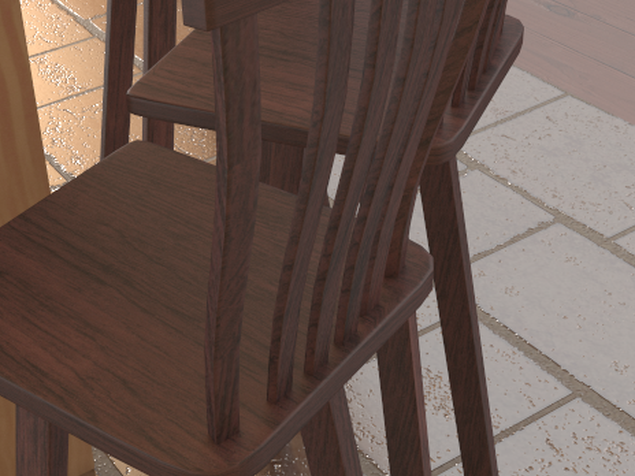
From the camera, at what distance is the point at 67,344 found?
112 cm

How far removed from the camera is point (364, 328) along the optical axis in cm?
114

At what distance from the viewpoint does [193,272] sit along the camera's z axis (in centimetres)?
121

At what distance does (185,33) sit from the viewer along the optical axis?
142 inches

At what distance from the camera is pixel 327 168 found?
895 millimetres

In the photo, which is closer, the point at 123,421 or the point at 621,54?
the point at 123,421

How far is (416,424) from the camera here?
1.71m

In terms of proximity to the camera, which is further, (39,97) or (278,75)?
(39,97)

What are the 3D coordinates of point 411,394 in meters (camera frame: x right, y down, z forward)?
(0.13, 0.21, 1.69)

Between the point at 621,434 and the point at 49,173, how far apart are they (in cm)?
150

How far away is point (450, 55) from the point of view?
1.06m

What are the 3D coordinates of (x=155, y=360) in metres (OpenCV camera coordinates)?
(-0.15, 0.11, 1.10)

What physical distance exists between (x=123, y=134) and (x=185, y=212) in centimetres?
117

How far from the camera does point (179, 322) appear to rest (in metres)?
1.15

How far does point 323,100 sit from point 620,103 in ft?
8.22

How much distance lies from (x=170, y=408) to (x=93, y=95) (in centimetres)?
236

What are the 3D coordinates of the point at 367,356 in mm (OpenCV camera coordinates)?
(45, 109, 1137)

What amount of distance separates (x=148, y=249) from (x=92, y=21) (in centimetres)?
260

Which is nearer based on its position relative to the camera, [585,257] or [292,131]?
[292,131]

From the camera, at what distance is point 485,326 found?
2.48 metres

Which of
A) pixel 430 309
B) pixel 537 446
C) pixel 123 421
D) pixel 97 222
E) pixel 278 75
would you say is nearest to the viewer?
pixel 123 421

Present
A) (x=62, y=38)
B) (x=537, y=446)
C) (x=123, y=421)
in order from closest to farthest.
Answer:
(x=123, y=421)
(x=537, y=446)
(x=62, y=38)

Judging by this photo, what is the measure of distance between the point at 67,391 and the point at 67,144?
2093 mm
